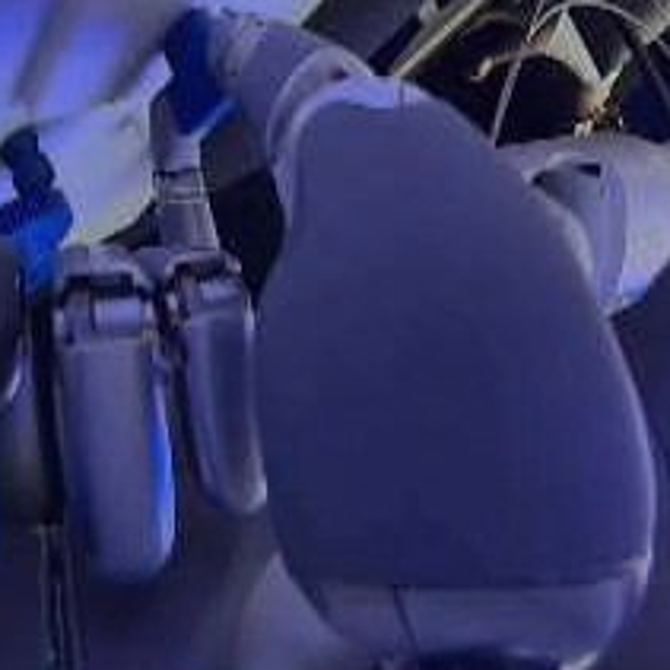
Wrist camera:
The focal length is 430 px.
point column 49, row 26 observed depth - 2.9 in
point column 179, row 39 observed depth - 4.2 in
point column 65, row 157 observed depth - 5.3 in
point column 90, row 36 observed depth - 3.3 in
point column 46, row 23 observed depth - 2.8 in
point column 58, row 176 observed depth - 5.7 in
